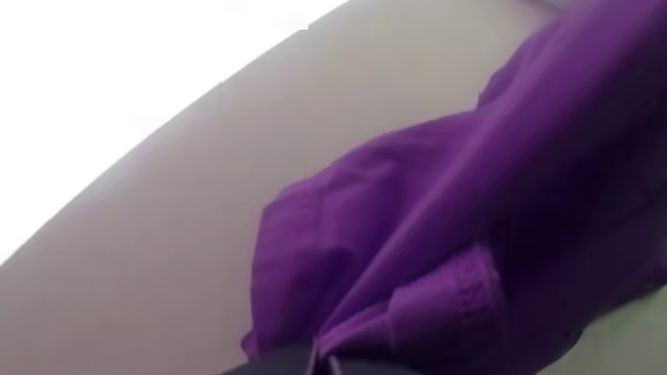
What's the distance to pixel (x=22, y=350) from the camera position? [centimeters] 35.0 cm.
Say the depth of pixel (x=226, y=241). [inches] 15.6 in.
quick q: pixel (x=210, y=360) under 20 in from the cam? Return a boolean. True
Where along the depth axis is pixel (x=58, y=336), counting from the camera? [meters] 0.357 m.
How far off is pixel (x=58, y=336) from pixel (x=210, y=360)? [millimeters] 157 mm.
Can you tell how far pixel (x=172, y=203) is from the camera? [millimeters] 426 mm.
